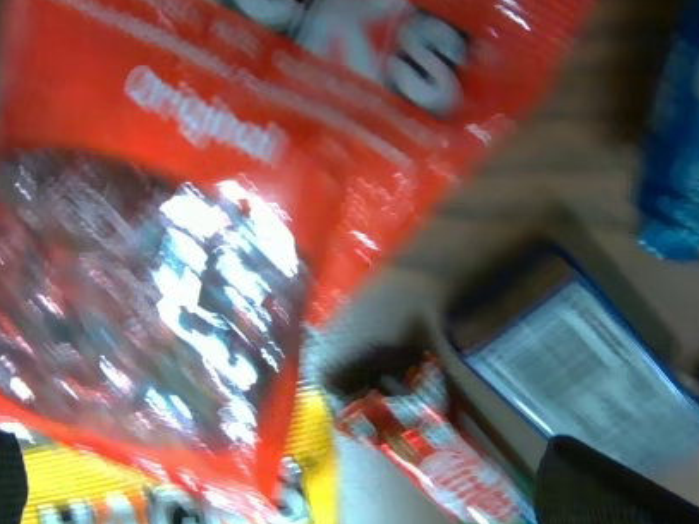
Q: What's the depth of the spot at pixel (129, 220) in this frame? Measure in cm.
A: 11.2
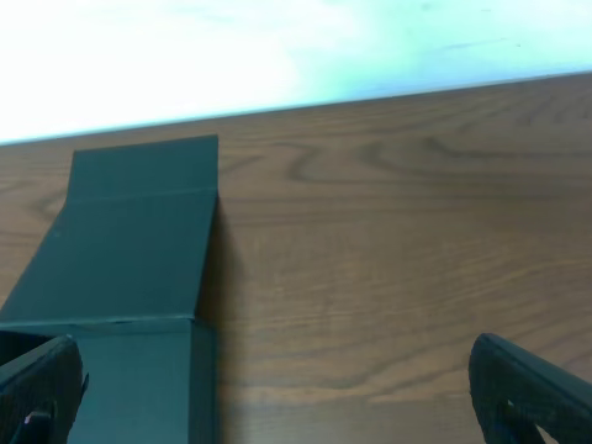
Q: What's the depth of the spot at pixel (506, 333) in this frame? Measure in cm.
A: 40.7
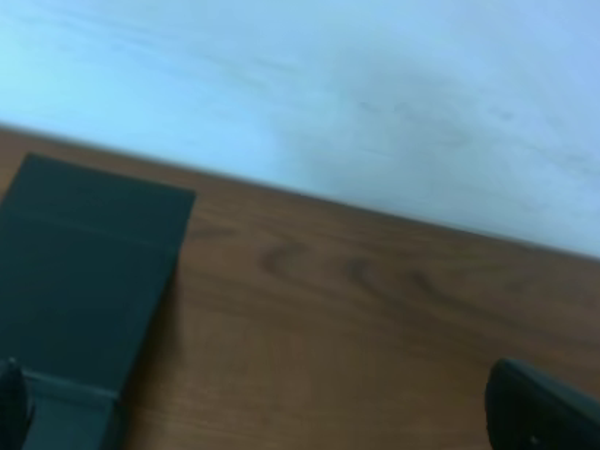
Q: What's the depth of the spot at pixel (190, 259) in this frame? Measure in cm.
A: 49.4
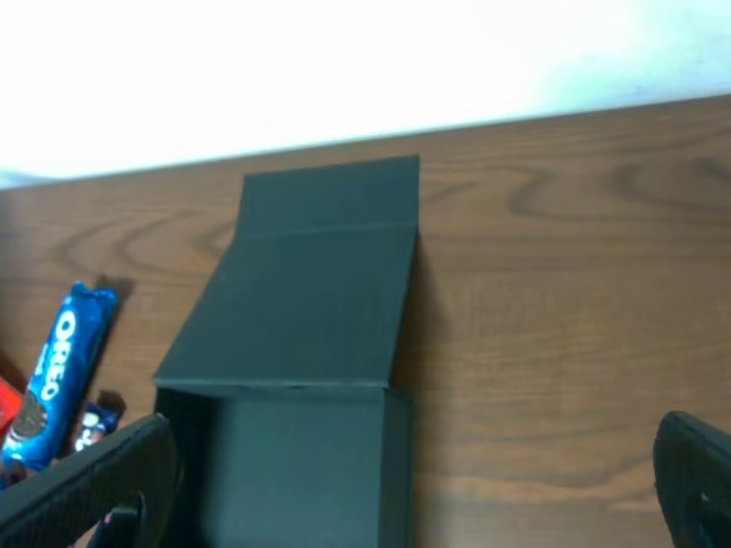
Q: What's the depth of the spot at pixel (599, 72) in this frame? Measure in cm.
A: 43.8
